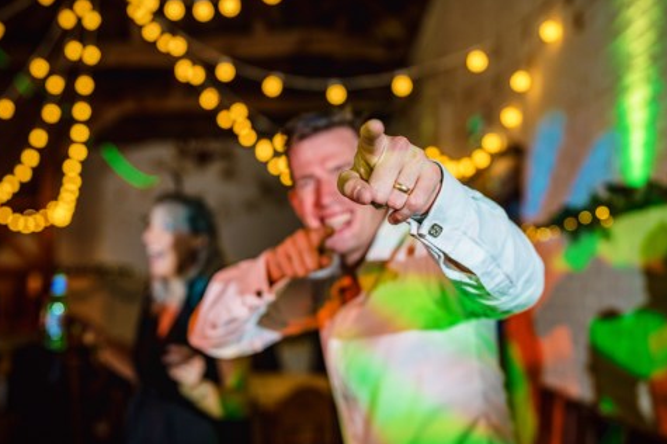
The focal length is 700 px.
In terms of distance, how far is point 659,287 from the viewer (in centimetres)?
233

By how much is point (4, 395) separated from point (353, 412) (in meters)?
5.58

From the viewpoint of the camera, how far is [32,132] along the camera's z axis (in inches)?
304

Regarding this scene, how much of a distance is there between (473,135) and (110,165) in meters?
7.46

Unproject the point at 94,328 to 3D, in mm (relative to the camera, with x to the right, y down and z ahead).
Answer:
(-1082, 480, 3169)

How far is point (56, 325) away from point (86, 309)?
5.42 meters

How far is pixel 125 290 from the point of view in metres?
8.46

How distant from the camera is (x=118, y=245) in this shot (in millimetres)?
10624

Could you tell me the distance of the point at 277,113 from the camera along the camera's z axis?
1014cm

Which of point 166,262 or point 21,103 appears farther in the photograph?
point 21,103

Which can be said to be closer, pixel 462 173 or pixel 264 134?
pixel 462 173

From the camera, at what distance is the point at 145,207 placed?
1067cm

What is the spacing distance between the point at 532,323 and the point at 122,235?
8144 millimetres

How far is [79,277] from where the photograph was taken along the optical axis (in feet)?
22.6

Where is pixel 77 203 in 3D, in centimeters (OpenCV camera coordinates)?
(-385, -29, 1051)

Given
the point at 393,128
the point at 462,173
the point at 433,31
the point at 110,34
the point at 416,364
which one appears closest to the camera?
the point at 416,364

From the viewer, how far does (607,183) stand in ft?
8.93

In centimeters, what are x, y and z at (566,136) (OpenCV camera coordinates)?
(109, -40, 325)

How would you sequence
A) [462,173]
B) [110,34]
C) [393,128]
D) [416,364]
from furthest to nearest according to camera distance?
[393,128] > [110,34] > [462,173] > [416,364]

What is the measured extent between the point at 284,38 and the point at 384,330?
607 cm

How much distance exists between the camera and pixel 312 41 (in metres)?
7.08

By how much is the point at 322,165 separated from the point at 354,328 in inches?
14.1

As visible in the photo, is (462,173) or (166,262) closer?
(166,262)
